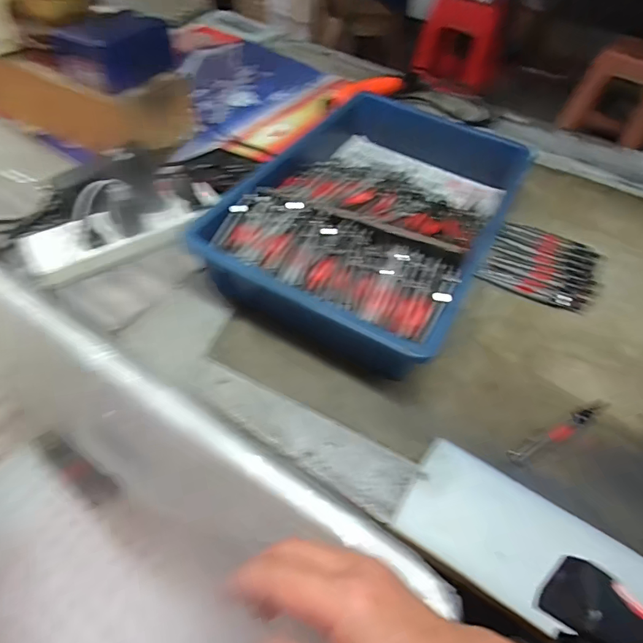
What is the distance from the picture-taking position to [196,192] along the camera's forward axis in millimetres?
545

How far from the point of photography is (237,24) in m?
0.983

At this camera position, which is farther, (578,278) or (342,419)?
(578,278)

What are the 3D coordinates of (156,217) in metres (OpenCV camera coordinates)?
(-0.205, -0.129, 0.517)

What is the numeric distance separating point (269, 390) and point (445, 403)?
0.177 m

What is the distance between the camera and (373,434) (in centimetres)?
39.8

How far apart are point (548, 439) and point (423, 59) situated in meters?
2.111

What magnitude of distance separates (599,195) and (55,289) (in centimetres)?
79.3

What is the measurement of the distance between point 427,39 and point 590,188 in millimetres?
1705

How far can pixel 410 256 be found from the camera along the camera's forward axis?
1.424 feet

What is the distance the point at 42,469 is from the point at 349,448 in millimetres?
388

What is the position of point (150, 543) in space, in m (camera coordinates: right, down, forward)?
(-0.186, 0.242, 0.455)

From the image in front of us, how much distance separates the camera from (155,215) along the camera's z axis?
0.517m

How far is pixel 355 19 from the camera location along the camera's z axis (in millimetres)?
2014

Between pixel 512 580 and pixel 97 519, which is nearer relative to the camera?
pixel 512 580

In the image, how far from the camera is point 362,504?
35.7 centimetres

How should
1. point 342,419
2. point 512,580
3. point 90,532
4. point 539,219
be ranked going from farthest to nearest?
point 539,219 → point 90,532 → point 342,419 → point 512,580

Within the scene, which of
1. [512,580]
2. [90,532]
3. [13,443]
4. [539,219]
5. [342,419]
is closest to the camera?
[512,580]

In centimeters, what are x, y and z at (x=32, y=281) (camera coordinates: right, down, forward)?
(-31.4, -4.4, 45.5)

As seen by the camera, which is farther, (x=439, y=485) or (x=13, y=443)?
(x=13, y=443)

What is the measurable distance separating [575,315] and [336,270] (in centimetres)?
30.6

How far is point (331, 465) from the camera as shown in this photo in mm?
376

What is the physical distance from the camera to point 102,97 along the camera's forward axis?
1.905 ft
